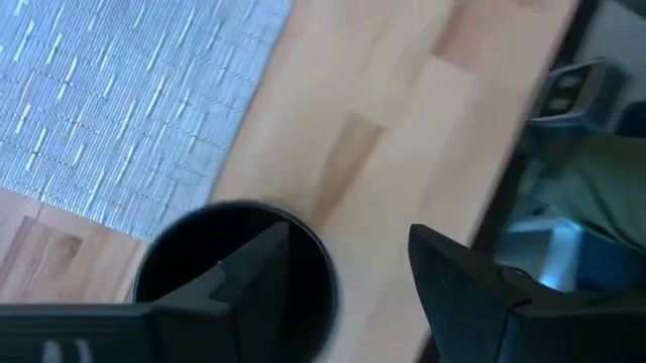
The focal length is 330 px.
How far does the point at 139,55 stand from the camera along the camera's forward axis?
23.7cm

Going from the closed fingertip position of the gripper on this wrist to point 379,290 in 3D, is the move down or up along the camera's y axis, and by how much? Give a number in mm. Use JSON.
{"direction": "down", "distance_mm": 67}

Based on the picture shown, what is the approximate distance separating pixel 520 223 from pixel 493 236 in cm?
2.6

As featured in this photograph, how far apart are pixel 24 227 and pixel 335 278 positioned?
23.0 cm

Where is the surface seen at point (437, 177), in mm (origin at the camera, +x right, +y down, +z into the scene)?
(91, -5, 265)

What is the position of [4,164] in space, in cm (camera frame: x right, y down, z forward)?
(-22.8, -1.4, 23.0)

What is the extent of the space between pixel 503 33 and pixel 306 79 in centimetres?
16.8

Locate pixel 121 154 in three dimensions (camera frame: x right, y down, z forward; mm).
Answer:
(-150, -22, 238)

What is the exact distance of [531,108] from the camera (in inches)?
10.15

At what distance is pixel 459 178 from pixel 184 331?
0.856 ft

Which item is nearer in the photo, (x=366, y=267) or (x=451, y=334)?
(x=451, y=334)

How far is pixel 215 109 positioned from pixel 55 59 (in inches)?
4.59

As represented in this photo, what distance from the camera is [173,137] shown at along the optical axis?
24.2cm

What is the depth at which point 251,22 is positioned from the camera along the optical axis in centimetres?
24.5

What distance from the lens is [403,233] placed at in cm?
26.4

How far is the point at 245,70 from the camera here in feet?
0.81

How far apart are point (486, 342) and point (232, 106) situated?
226mm

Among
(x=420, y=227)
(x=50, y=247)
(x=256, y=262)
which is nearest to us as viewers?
(x=256, y=262)

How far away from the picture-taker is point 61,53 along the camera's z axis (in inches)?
9.12

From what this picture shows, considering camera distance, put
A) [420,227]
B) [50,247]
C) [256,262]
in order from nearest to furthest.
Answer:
1. [256,262]
2. [420,227]
3. [50,247]

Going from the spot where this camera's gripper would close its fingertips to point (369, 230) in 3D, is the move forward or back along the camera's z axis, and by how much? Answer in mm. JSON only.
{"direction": "forward", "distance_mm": 151}

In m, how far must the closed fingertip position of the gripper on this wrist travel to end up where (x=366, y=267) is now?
0.16

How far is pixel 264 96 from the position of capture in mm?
248

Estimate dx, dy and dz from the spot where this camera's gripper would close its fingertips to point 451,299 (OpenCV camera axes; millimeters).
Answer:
(20, 9, -31)

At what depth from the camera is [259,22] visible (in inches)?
9.67

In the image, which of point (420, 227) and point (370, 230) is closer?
point (420, 227)

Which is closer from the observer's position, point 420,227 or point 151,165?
point 420,227
